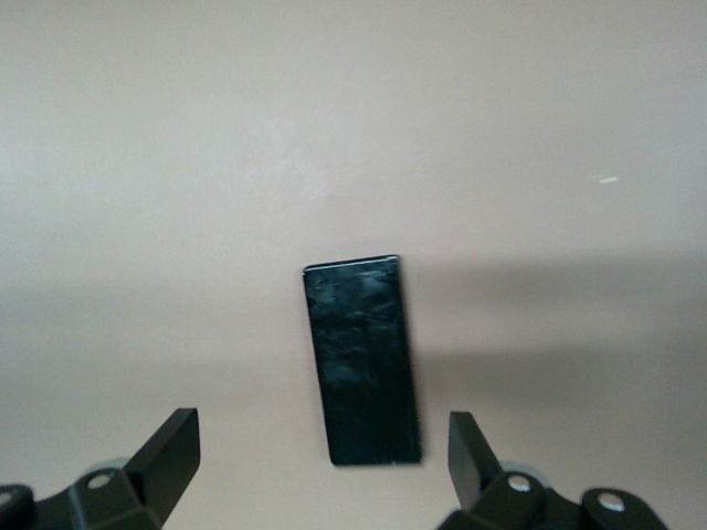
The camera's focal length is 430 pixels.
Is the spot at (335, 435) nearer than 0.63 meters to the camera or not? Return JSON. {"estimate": true}
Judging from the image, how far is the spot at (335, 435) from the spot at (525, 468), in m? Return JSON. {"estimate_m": 0.143}
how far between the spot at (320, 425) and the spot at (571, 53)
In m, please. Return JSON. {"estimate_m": 0.319}
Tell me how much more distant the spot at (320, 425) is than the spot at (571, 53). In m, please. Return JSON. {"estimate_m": 0.059}
